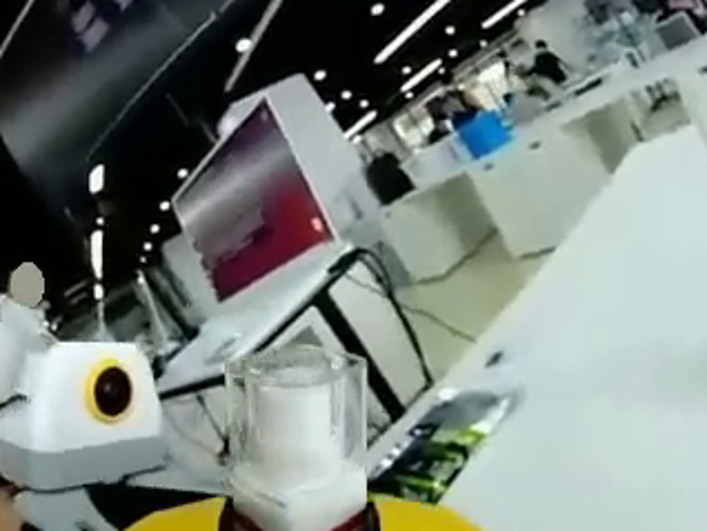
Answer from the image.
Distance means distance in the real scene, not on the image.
If I drew a straight line from point [650, 74] to point [245, 58], how long would it be? Roughly is fine. Spell it out.
three thousand four hundred ninety-seven millimetres
Point [374, 69] — depth? Roughly is fine. Spell it out.
five thousand one hundred forty-one millimetres
How far is point [245, 58] from me, looking through this camera? Roughly is fine. Spell it out.
four thousand one hundred sixty-four millimetres
